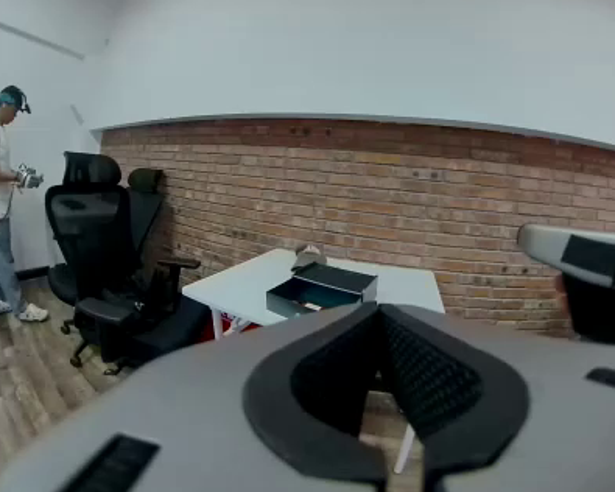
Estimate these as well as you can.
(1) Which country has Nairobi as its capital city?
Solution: Kenya
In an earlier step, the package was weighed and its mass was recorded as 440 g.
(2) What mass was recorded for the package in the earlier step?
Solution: 440 g
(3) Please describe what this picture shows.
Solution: The picture shows a room with a brick wall, a white table holding an open dark box, black office chairs, and a person standing at the left, with parts of a gripper in the foreground.
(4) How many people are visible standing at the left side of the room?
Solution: One person is visible there.
(5) Find the distance between the table at <414, 290> and the camera. Answer in a sentence.
Solution: It's 33.0 inches away.
(6) Estimate the distance that separates the box at <321, 290> and the table at <414, 290>. Tell me briefly.
Solution: Around 14.5 inches.
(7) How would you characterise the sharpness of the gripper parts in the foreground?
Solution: The gripper parts in the foreground appear somewhat blurred.
